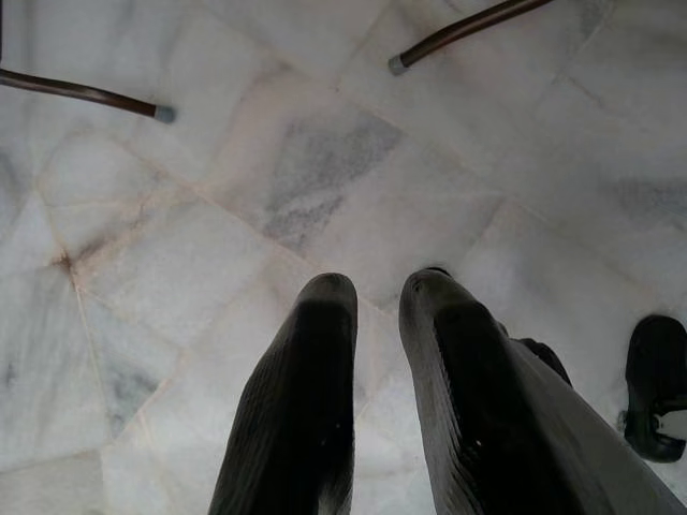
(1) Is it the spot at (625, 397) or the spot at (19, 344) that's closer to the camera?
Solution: spot at (625, 397)
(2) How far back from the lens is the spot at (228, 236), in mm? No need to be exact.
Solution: 719
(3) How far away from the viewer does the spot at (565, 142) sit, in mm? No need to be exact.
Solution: 650
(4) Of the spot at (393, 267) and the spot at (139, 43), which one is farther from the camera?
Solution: spot at (139, 43)
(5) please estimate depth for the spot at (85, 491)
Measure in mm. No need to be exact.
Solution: 746
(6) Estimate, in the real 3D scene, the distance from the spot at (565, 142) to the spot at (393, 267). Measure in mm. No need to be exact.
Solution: 322
